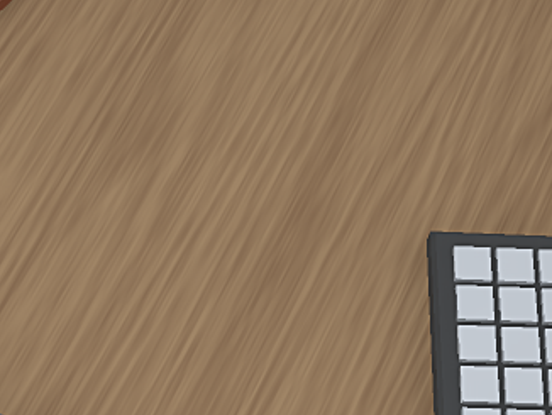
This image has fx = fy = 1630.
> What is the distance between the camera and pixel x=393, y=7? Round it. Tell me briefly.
80cm.
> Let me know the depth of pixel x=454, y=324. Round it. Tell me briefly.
About 71cm from the camera.
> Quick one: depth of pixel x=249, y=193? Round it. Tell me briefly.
About 75cm from the camera.
